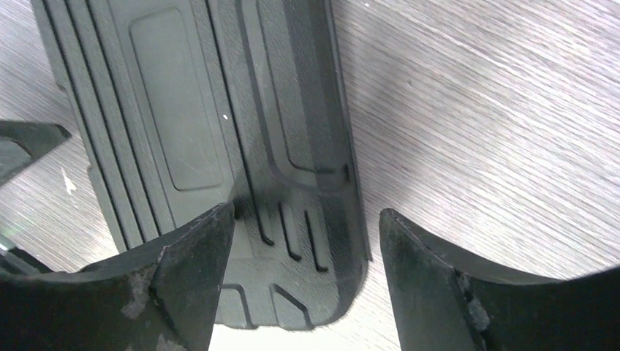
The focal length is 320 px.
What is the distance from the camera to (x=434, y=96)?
17.7 cm

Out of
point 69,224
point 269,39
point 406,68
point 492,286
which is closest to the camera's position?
point 492,286

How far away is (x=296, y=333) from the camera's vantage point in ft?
0.803

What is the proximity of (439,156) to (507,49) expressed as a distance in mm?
65

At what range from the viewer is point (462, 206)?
0.189 metres

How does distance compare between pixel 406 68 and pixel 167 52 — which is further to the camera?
pixel 406 68

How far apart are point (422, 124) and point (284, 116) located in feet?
0.299

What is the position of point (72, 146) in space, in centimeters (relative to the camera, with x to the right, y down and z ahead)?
(-19.4, -2.4, 25.3)

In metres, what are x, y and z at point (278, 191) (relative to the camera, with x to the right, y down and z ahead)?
(-0.015, 0.007, 0.144)

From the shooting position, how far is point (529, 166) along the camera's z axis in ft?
0.571

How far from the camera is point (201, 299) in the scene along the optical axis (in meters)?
0.109

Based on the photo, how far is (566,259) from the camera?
7.15 inches

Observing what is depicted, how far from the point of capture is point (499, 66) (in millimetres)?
166

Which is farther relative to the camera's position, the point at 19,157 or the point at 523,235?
the point at 523,235

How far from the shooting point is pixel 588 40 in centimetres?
15.3

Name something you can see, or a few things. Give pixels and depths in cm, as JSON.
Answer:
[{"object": "lid", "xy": [218, 109], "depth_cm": 14.0}]

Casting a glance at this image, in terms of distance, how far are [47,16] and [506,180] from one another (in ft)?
0.836
